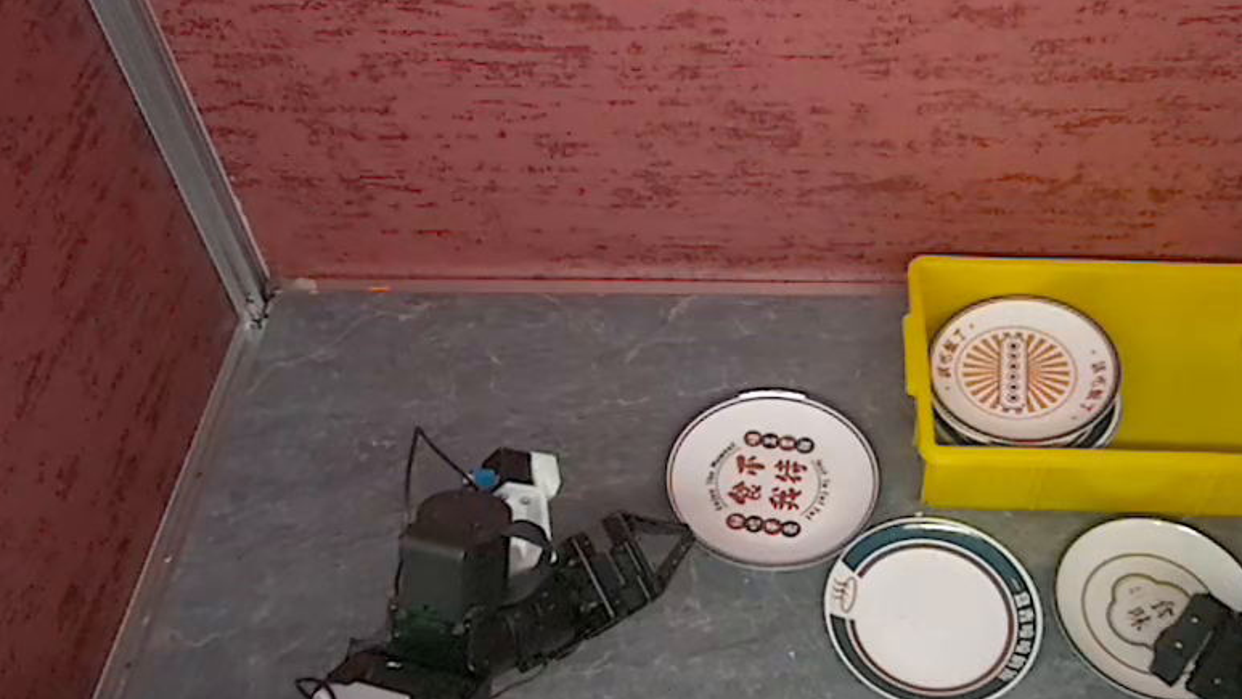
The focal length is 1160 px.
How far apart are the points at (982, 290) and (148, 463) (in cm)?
81.7
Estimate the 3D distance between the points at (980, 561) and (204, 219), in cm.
85.0
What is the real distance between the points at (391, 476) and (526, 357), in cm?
18.8
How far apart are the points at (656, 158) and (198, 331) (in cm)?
50.3
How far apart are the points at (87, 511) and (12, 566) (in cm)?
11.4
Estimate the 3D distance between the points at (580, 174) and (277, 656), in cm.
53.0
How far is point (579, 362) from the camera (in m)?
1.191
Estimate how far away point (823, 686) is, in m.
0.955
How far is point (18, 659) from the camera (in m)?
0.889
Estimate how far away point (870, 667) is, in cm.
95.5
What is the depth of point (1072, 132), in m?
1.124
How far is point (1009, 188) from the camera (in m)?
1.180
